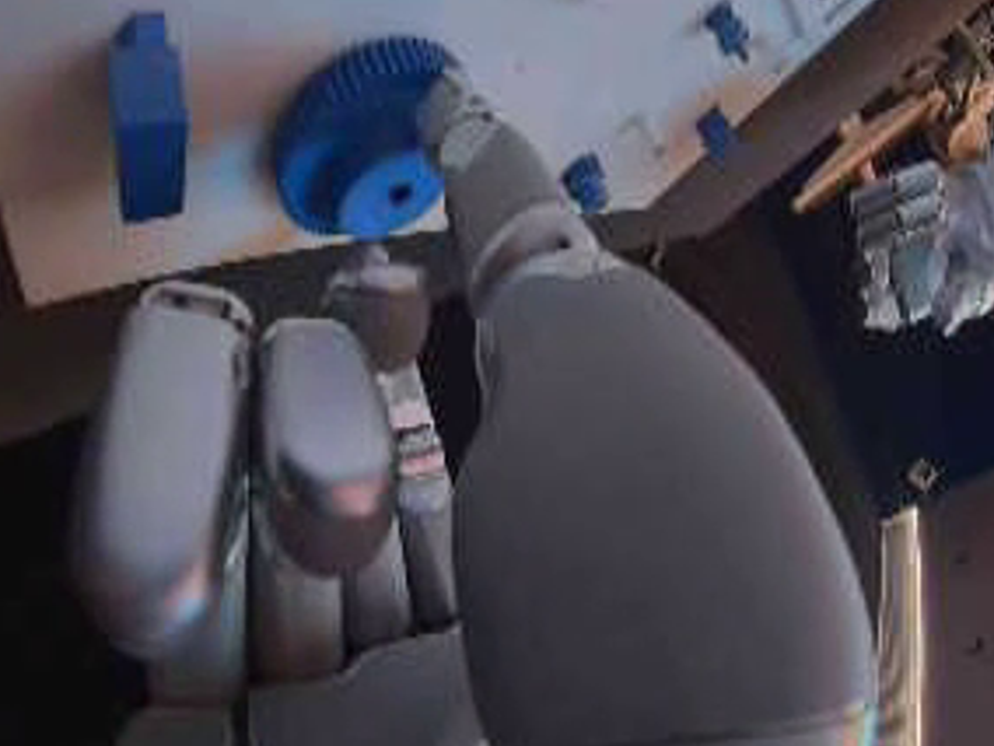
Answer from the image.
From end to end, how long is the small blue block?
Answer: About 3.2cm.
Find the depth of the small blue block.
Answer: About 6.0cm.
